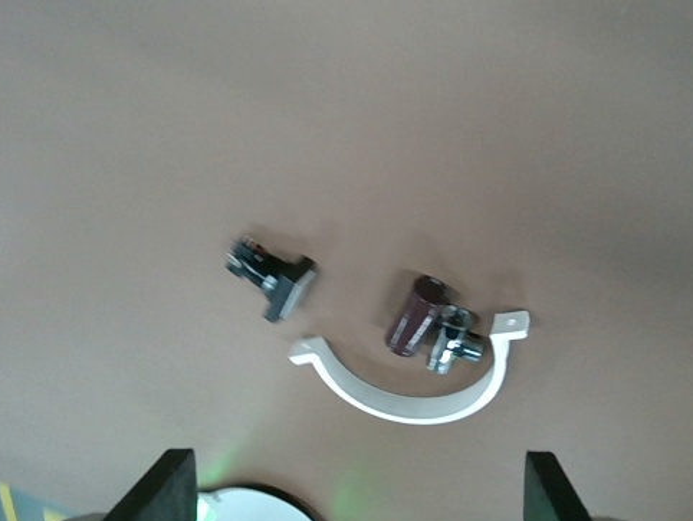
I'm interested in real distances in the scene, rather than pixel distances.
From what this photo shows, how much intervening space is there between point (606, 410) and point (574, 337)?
0.082m

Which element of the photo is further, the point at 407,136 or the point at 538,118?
the point at 407,136

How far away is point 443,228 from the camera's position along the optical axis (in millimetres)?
387

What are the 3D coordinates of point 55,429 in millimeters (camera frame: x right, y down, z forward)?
(-342, 200, 682)

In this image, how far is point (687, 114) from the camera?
0.301 metres

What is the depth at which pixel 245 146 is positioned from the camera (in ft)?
1.306

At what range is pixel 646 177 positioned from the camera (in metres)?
0.326

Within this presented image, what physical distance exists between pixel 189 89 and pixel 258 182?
7.6 centimetres

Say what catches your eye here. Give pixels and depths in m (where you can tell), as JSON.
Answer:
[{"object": "brown cylinder", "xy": [417, 313], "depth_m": 0.402}, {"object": "white half-ring clamp", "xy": [417, 410]}]

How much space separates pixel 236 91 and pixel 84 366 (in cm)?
36.8

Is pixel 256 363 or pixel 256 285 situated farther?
pixel 256 363

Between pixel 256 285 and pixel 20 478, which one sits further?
pixel 20 478

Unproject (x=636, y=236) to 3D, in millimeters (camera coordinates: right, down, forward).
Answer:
(189, -16, 349)

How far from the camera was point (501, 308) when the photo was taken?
16.13 inches

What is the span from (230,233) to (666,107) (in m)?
0.313

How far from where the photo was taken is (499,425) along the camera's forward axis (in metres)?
0.477

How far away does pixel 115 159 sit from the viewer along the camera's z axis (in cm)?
43.6

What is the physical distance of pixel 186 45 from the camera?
37.0 cm
